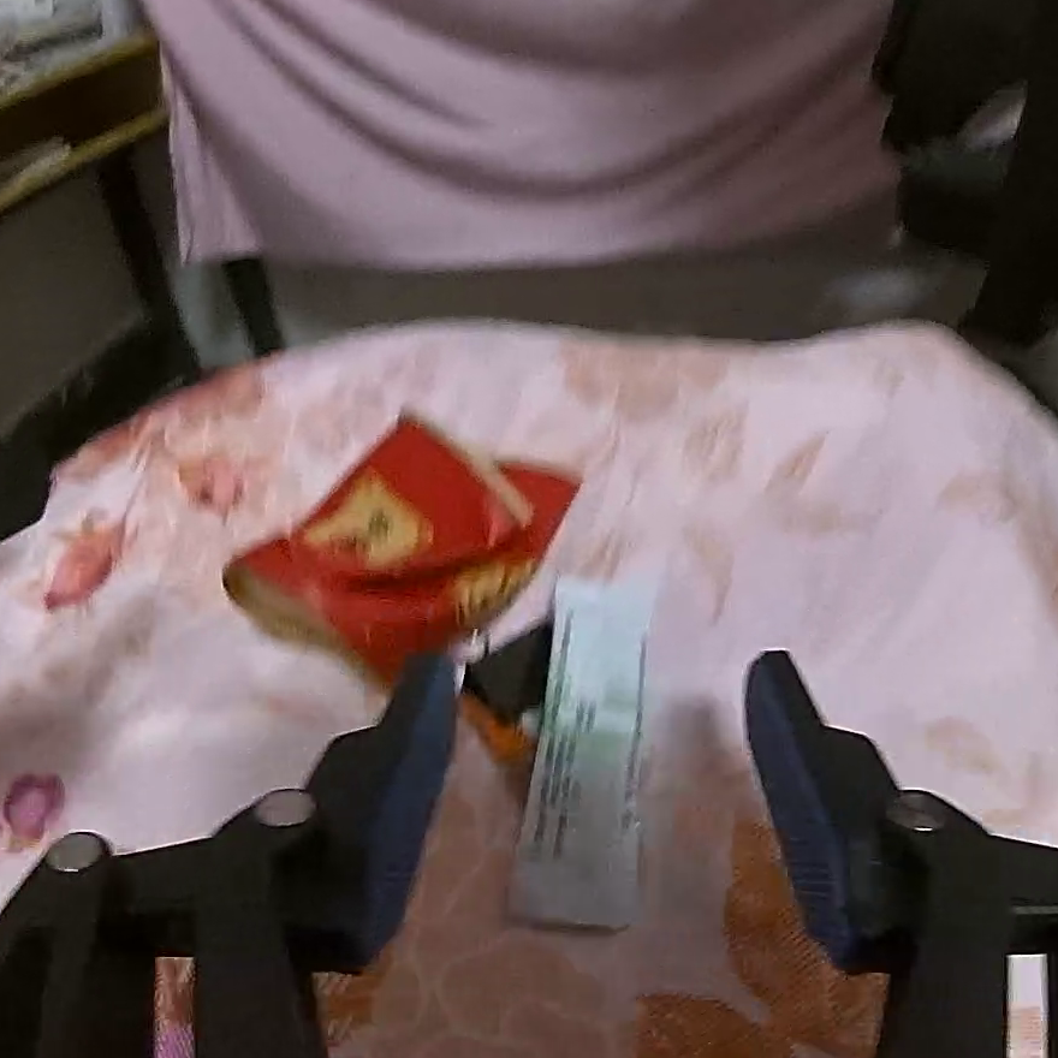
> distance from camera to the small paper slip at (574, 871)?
~12.6 cm
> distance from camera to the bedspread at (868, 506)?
~17.7 cm
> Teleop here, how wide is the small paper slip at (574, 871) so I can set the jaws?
~2.2 cm
